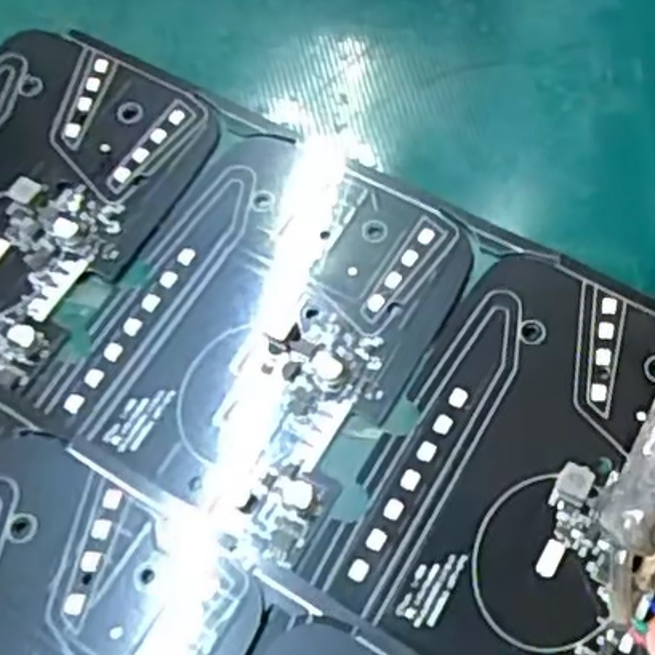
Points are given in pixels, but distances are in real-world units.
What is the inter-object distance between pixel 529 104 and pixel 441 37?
0.04 metres

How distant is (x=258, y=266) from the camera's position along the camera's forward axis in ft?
0.77

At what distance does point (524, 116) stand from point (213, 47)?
0.09 m

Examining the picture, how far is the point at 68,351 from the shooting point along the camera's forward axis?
0.23 meters

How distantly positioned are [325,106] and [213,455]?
0.338 feet

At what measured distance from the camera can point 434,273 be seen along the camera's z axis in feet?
0.75

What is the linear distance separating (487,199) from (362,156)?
1.44 inches

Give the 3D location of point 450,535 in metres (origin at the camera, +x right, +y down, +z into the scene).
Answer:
(0.028, 0.046, 0.202)

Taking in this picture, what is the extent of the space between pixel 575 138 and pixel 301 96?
78 millimetres

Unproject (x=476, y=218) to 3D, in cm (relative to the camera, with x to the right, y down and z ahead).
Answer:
(3.9, -2.9, 23.4)

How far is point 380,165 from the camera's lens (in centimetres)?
24.5

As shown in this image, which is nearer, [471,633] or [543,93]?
[471,633]

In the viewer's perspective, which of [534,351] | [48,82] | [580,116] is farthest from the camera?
[48,82]

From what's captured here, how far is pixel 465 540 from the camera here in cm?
20.1

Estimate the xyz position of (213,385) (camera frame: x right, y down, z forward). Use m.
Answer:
(-0.027, 0.014, 0.226)

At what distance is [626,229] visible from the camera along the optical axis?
22.7 centimetres

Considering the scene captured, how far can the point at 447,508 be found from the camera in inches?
8.04

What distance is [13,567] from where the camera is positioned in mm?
212

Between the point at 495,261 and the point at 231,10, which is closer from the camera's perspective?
the point at 495,261

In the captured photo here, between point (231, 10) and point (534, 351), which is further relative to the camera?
point (231, 10)

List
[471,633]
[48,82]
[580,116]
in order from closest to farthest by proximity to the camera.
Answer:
1. [471,633]
2. [580,116]
3. [48,82]

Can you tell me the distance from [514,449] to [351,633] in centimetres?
5.4

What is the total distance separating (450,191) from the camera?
0.786ft
